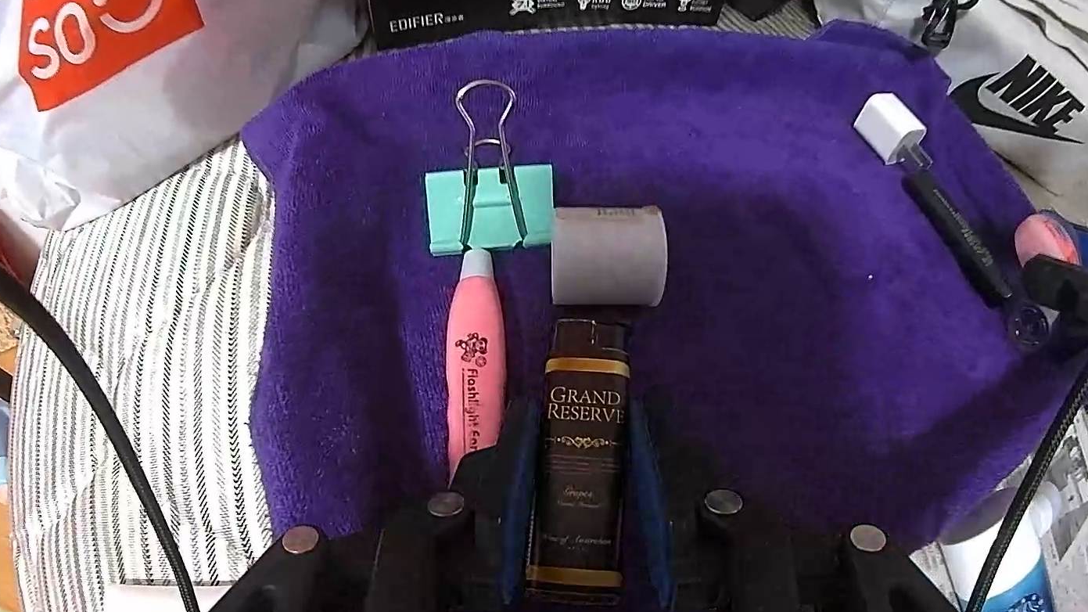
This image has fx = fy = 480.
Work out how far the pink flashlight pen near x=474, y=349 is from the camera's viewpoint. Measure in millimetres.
The pink flashlight pen near x=474, y=349 sits about 127 mm away.
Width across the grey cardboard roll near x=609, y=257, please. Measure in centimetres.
Somewhere near 3 cm.
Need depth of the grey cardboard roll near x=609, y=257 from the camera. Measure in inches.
Looks like 5 in.
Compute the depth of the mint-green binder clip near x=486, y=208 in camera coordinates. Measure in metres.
0.15 m.
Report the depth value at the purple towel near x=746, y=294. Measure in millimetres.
Maybe 159 mm.
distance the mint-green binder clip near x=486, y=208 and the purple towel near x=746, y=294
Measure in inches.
~4 in
